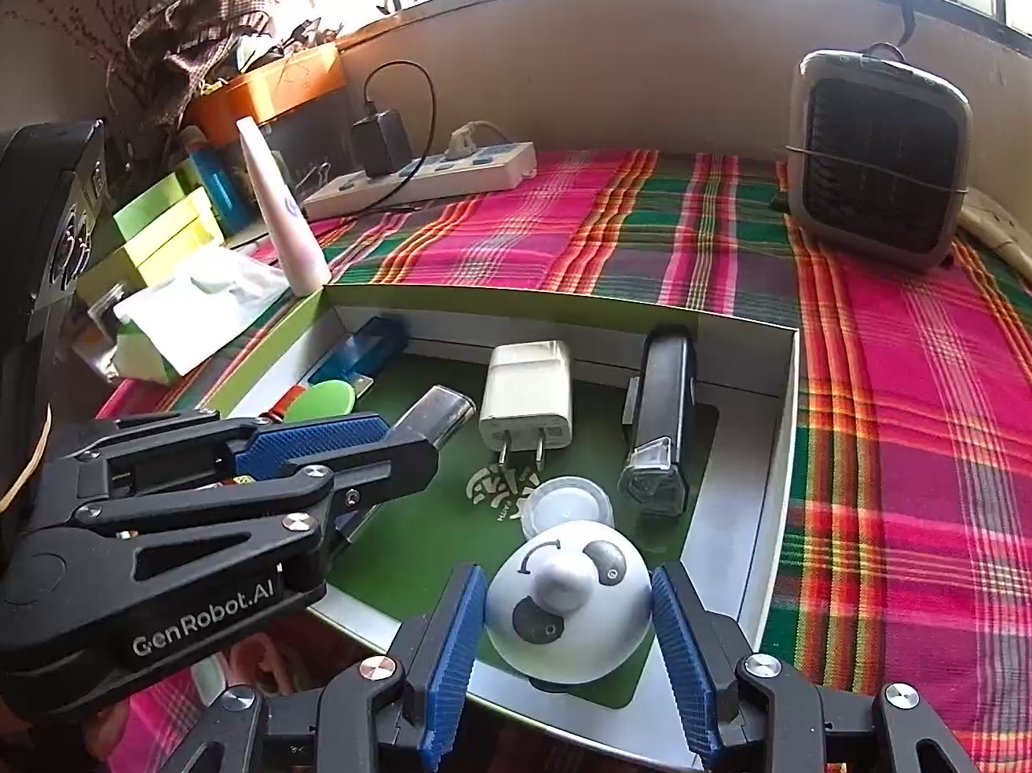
1. Is the breadth of the panda ball smaller than 2 cm?
no
2. Tell me which of the panda ball and the green-rimmed box at (464, 515) sits nearer to the lens.
the panda ball
